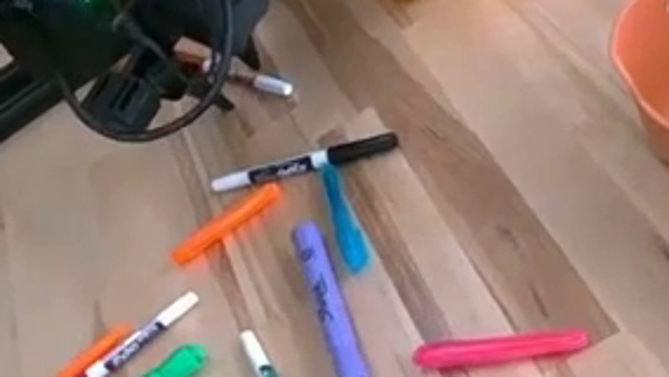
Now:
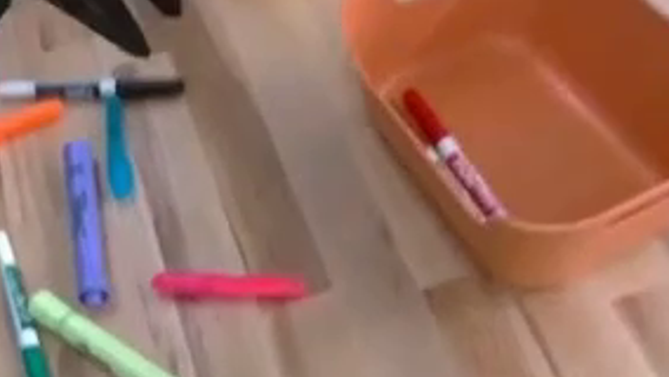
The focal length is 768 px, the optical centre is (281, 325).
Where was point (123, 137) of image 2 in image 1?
[346, 208]
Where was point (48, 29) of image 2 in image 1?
[247, 114]
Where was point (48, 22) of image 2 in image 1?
[245, 107]
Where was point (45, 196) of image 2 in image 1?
[283, 286]
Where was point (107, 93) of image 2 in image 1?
[320, 166]
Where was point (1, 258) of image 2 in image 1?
[253, 358]
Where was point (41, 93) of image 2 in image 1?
[255, 179]
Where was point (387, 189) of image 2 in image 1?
[657, 203]
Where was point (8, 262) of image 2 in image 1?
[261, 362]
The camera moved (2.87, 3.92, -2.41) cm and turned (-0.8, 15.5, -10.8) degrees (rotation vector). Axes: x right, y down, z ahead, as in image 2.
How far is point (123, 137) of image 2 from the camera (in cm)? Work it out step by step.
Match in image 1: (346, 208)
Lens distortion: small
With the camera's turn undone = (346, 208) rotated by (0.8, -15.5, 10.8) degrees = (160, 190)
Parallax in y = 190 - 137 = 53 px
Pixels from centre = 190 - 325 = -135 px
Depth = (focal length * move down - pixels from centre * move ahead) / parallax = (768 * 3.92 - (-135) * (-2.41)) / 53 = (3010.56 - 325.35) / 53 = 2685.21 / 53 = 50.7 cm
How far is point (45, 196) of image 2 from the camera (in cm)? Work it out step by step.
Match in image 1: (283, 286)
Lens distortion: small
With the camera's turn undone = (283, 286) rotated by (0.8, -15.5, 10.8) degrees = (80, 255)
Parallax in y = 255 - 196 = 59 px
Pixels from centre = 255 - 325 = -70 px
Depth = (focal length * move down - pixels from centre * move ahead) / parallax = (768 * 3.92 - (-70) * (-2.41)) / 59 = (3010.56 - 168.7) / 59 = 2841.86 / 59 = 48.2 cm
